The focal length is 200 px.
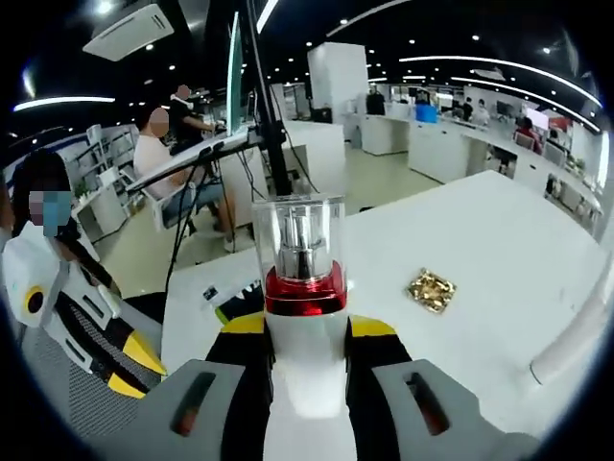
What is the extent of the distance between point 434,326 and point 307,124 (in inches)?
92.02

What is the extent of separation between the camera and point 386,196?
2.00m

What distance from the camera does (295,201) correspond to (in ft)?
0.25

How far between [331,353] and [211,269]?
29.2cm

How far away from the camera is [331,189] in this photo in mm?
2005

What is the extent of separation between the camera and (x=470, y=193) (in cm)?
43.9

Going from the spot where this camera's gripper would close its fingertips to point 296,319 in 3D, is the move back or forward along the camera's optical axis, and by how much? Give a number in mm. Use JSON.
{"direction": "back", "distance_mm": 45}

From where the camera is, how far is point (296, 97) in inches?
173.79

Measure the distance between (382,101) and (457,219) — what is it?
3.36m

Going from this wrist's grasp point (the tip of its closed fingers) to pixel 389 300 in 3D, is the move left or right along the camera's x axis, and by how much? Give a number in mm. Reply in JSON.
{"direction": "right", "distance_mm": 90}

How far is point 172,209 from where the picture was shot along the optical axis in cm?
116.4

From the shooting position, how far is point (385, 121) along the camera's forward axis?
9.538 ft

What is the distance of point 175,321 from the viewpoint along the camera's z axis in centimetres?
22.4

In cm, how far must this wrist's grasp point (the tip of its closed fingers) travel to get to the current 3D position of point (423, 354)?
14.3

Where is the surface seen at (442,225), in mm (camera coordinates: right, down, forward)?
(267, -3, 342)

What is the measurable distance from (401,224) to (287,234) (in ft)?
1.12

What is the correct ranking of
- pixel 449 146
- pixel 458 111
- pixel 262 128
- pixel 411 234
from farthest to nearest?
pixel 458 111 → pixel 449 146 → pixel 262 128 → pixel 411 234

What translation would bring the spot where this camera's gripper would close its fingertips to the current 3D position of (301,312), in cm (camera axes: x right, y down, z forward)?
(-1.4, -1.8, -4.6)

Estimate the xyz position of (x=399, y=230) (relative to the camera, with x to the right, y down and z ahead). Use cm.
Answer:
(16.7, 0.6, 34.9)

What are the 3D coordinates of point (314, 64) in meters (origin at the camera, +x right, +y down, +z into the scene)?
(0.119, -3.561, 3.435)

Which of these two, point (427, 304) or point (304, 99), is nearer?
point (427, 304)

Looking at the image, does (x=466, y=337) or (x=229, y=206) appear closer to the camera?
(x=466, y=337)

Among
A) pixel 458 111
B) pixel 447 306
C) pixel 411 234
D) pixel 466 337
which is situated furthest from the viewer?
pixel 458 111

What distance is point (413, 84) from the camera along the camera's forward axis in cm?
396.8

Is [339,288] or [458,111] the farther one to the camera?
[458,111]

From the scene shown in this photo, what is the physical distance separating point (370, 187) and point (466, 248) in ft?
6.69

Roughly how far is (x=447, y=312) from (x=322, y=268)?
0.731 ft
